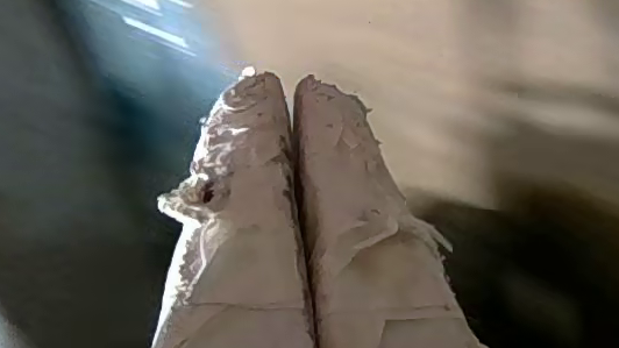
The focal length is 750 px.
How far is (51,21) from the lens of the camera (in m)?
0.749

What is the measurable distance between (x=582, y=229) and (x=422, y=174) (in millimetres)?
135

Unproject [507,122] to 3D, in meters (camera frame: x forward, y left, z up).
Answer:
(0.562, -0.141, 0.037)

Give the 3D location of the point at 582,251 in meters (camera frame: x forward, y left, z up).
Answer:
(0.583, -0.198, -0.057)

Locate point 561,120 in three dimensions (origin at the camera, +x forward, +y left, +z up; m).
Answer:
(0.530, -0.168, 0.037)

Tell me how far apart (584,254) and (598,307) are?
0.040 metres

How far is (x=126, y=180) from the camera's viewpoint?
32.66 inches

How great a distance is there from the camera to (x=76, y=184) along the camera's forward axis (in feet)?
2.579

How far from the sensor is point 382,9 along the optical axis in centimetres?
58.2

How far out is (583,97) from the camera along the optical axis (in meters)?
0.509

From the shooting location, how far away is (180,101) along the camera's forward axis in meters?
0.778

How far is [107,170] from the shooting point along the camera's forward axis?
813mm

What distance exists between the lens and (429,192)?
0.659m

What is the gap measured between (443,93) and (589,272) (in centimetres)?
17.1

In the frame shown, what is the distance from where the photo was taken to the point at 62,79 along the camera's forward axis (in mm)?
763
